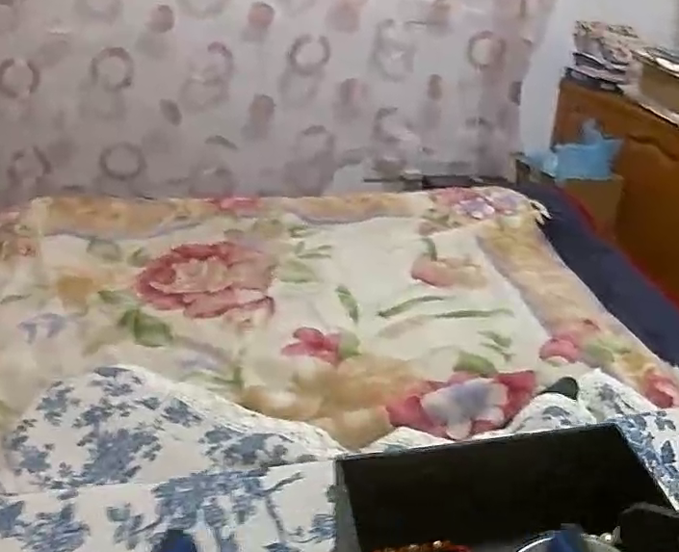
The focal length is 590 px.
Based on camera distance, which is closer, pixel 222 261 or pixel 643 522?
pixel 643 522

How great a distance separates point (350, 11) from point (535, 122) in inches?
33.35

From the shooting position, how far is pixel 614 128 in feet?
6.046

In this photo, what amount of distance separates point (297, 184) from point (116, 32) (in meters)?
0.846

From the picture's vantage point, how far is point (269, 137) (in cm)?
201.7

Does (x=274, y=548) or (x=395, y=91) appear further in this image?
(x=395, y=91)

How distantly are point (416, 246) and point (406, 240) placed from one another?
3.4 centimetres

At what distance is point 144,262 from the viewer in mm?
1115

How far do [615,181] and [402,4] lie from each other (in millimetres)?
926

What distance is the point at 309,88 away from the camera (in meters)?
1.969

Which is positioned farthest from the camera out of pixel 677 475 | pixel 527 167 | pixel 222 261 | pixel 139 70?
pixel 527 167

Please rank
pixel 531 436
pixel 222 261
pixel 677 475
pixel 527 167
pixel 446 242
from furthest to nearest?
pixel 527 167
pixel 446 242
pixel 222 261
pixel 677 475
pixel 531 436

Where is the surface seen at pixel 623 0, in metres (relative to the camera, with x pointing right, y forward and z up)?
(1.090, 2.003, 1.157)

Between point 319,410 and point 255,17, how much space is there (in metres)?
1.526

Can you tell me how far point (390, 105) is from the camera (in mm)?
2050

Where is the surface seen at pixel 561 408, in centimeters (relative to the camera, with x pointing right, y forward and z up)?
(25.1, 62.2, -14.4)

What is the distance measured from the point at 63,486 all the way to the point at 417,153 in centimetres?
183.3

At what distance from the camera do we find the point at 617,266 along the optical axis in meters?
1.158

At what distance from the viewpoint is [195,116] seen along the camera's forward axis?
192.3 centimetres

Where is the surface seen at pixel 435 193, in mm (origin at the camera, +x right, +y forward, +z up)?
(233, 1444, 208)

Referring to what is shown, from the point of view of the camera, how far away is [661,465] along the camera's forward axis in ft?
0.941

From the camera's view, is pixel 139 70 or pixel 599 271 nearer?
pixel 599 271

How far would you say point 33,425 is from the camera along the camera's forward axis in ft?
1.887
